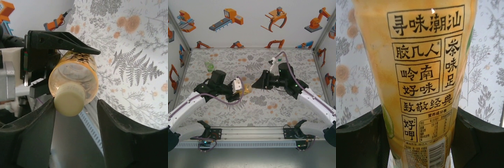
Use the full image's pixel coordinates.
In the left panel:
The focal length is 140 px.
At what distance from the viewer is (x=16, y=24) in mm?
622

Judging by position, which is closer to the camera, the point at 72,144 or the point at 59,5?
the point at 72,144

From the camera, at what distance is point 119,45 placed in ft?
1.379

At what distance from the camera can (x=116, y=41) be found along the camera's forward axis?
42.9cm

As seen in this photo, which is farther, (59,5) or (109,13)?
(59,5)

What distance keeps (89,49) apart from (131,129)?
0.618ft

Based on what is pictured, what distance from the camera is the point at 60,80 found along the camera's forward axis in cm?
16.2

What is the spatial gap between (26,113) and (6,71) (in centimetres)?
133.1

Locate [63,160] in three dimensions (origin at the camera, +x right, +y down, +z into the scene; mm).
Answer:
(-104, 382, 681)

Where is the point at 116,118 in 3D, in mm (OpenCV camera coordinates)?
(21, 22, 92)

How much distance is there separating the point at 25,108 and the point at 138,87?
1268 mm

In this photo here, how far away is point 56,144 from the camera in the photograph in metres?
0.741

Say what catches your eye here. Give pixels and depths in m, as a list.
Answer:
- round pale yellow plastic cap (69, 101): 0.128 m

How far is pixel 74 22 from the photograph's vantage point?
623mm

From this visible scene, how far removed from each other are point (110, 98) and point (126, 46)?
0.164m

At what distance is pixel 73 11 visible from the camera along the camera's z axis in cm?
63.1

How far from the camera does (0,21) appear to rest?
581 mm

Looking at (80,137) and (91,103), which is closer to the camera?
(91,103)
